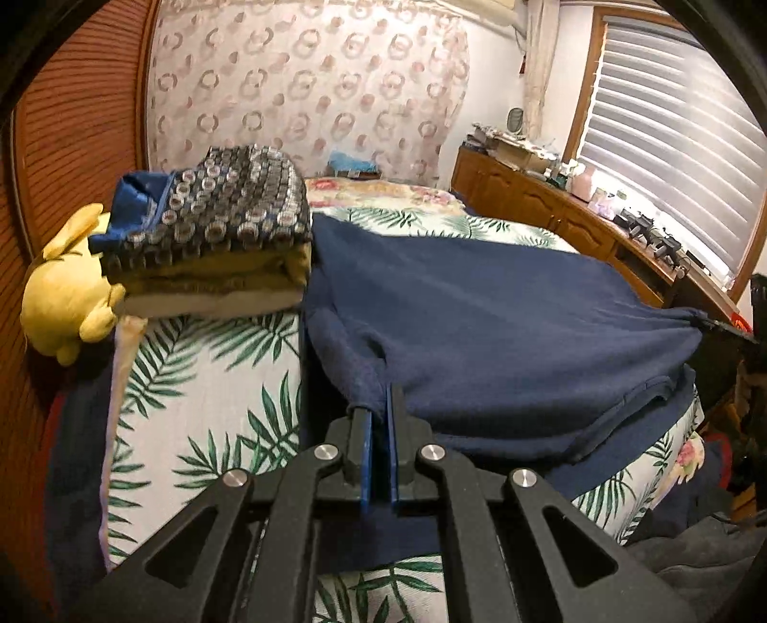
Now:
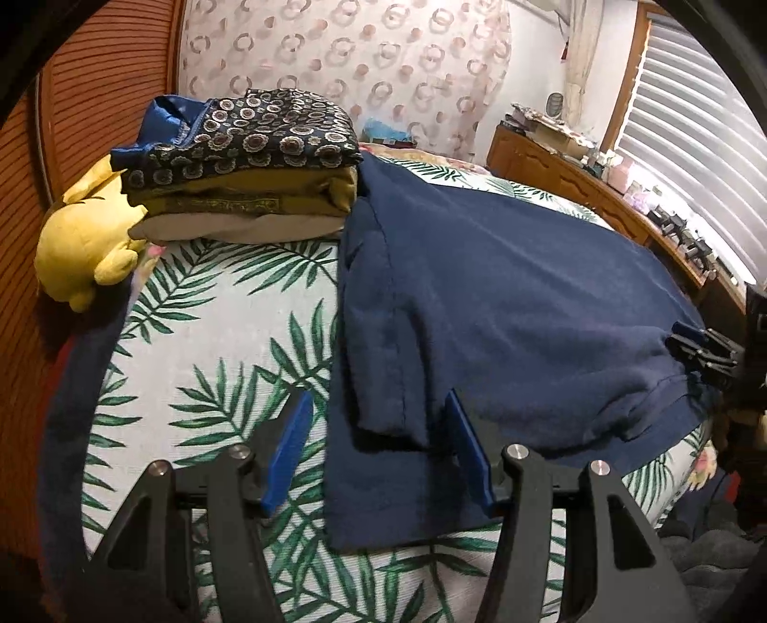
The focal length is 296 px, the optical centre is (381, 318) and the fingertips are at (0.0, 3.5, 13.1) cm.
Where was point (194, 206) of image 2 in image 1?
[168, 287]
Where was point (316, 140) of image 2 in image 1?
[269, 225]
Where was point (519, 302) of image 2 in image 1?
[472, 349]
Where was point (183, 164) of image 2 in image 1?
[154, 252]
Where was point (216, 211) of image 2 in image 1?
[188, 292]
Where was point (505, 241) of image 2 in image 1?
[458, 290]
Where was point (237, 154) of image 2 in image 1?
[201, 243]
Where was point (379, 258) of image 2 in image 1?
[334, 331]
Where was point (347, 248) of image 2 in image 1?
[306, 321]
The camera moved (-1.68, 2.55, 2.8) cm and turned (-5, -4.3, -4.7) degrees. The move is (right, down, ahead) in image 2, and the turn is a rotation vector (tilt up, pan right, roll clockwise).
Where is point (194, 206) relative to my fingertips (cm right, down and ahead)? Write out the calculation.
Same point in image 1: (168, 287)
Lens distortion: too large to triangulate
Depth by eye ≈ 16.5 cm
Right of the camera ≈ -13.0 cm
Down from the camera ≈ -7.8 cm
From the fingertips = (right, down, depth) - fingertips = (-13.0, -7.8, 16.5) - (0.0, 3.5, 13.1) = (-13.0, -11.3, 3.4) cm
Between the fingers? no
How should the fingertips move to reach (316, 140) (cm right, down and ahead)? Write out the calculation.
Same point in image 1: (269, 225)
Lens distortion: too large to triangulate
Depth by eye ≈ 15.9 cm
Right of the camera ≈ -4.1 cm
Down from the camera ≈ -11.2 cm
From the fingertips = (right, down, depth) - fingertips = (-4.1, -11.2, 15.9) - (0.0, 3.5, 13.1) = (-4.1, -14.7, 2.8) cm
Between the fingers? no
